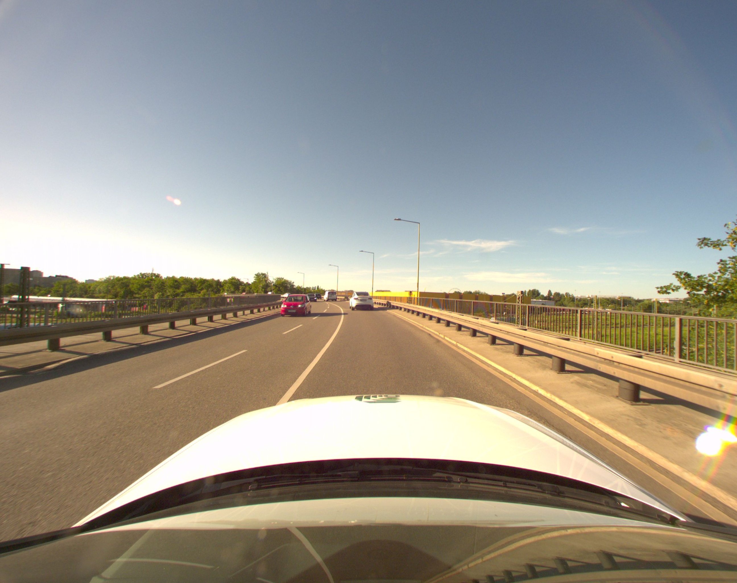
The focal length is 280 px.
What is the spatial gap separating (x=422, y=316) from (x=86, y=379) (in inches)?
516

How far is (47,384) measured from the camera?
4717 millimetres

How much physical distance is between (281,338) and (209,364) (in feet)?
10.8

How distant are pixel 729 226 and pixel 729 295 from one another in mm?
3123

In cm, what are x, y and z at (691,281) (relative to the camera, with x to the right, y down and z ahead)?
(987, -24, 856)

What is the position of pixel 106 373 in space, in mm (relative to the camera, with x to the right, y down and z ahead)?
(-5097, 1576, 5269)

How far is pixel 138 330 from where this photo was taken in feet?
32.9

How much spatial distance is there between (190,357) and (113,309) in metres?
8.15

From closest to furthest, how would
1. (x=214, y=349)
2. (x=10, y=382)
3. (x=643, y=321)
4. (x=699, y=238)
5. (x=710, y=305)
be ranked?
(x=10, y=382)
(x=643, y=321)
(x=214, y=349)
(x=710, y=305)
(x=699, y=238)

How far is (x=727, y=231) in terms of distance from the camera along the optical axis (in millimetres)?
9610

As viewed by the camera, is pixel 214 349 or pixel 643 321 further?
pixel 214 349

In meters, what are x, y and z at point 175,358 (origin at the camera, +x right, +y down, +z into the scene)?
(-4.71, 1.60, 6.54)

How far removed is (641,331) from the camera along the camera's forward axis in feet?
19.9

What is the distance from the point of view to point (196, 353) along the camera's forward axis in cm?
698

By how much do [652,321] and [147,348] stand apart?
41.2 feet

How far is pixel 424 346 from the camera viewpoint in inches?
300

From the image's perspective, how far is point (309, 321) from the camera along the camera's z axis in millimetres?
14101

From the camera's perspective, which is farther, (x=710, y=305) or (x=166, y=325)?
(x=166, y=325)

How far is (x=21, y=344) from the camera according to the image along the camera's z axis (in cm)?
726

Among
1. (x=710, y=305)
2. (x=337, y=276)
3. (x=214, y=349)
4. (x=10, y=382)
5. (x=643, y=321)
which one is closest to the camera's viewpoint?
(x=10, y=382)

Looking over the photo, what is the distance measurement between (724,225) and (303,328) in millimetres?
16385

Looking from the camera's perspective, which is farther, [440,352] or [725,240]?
[725,240]

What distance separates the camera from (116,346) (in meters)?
7.68
